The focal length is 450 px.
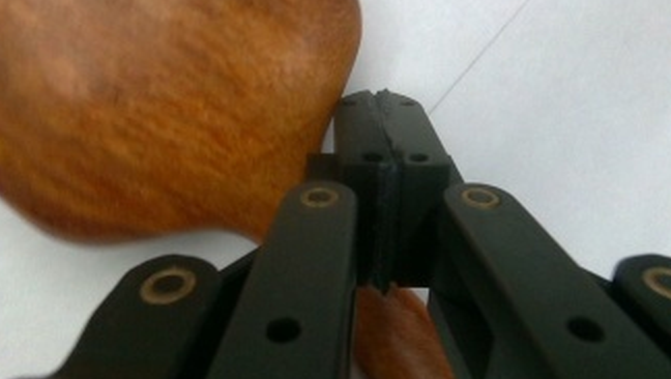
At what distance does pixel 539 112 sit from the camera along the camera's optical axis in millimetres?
131

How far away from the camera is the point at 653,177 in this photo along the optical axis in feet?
0.448

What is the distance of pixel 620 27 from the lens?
0.439 ft

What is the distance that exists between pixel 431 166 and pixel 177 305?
0.050m

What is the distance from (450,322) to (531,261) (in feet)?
0.078

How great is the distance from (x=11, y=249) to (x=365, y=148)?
94mm

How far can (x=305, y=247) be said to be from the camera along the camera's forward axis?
0.226 ft

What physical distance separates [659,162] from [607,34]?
0.141 ft

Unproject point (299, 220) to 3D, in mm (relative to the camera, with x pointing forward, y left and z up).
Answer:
(75, 6, -5)

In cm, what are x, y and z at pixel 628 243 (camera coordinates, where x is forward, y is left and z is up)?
(13.6, -9.0, -1.7)

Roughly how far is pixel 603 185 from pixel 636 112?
0.082ft

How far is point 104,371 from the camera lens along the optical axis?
52 millimetres

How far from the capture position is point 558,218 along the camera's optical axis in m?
0.133

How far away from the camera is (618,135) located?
135 millimetres

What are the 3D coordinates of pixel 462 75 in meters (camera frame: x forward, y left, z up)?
(0.128, -0.037, 0.033)

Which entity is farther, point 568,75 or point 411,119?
point 568,75

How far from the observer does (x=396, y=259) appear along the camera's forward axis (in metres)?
0.090

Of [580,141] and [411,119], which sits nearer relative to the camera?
[411,119]

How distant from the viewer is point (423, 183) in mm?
85

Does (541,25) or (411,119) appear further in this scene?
(541,25)

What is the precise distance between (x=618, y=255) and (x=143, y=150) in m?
0.136

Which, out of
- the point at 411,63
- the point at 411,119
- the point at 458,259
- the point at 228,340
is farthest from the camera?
the point at 411,63

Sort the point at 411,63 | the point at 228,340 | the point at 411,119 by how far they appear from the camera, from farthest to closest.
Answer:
the point at 411,63, the point at 411,119, the point at 228,340
